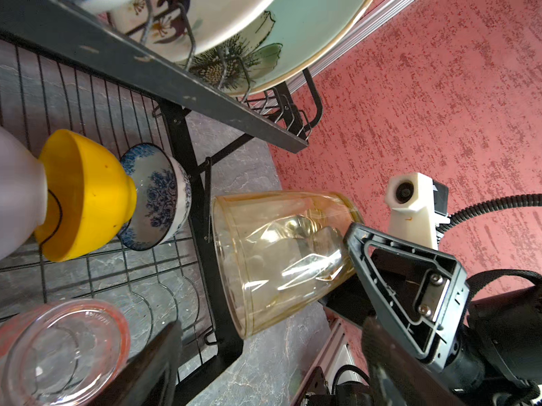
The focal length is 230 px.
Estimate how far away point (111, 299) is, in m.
0.263
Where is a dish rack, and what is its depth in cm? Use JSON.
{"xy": [31, 90], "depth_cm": 26.9}
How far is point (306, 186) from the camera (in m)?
0.780
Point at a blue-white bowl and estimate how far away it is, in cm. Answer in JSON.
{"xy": [158, 174], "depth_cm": 30.4}
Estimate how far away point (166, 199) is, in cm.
30.8
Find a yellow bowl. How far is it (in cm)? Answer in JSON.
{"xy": [90, 183], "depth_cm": 18.1}
